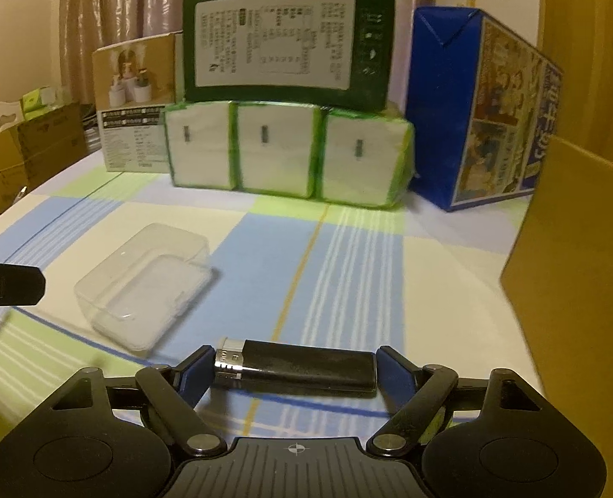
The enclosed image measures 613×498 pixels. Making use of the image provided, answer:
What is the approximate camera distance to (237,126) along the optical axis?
0.954ft

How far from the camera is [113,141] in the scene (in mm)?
354

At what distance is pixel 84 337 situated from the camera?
0.527 ft

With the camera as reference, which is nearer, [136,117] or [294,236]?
[294,236]

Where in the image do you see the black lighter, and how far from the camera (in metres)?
[297, 365], 0.136 metres

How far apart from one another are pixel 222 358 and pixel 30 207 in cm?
38.3

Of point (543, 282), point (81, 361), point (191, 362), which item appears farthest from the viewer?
point (543, 282)

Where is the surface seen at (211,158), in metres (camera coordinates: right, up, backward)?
(-0.098, 0.096, -0.314)

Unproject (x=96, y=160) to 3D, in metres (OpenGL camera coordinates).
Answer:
(-0.341, 0.154, -0.425)

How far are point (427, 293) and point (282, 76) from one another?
8.84 inches

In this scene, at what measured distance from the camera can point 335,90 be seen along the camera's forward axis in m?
0.264

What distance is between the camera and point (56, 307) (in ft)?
0.580

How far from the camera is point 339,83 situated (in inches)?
10.22

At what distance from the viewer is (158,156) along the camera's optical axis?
35.9 cm

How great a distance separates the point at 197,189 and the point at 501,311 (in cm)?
31.8

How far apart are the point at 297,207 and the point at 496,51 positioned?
27.3 centimetres

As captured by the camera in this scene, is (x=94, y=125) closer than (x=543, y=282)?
No

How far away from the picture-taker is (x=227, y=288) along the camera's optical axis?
208mm
